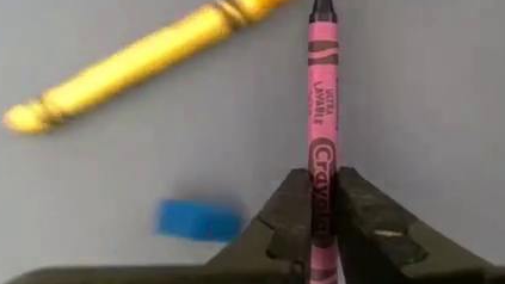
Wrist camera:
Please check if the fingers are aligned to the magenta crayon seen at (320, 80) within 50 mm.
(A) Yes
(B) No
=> A
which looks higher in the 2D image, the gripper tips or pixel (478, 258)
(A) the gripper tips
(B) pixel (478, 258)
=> A
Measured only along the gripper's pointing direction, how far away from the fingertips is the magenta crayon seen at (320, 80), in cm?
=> 0.6 cm
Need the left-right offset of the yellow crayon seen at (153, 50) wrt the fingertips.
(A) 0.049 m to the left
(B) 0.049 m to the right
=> A
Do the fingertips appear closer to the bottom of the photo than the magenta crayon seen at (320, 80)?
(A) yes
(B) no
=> A
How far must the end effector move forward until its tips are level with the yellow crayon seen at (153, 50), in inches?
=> 0.7 in
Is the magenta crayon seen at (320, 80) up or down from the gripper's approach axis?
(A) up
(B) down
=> A
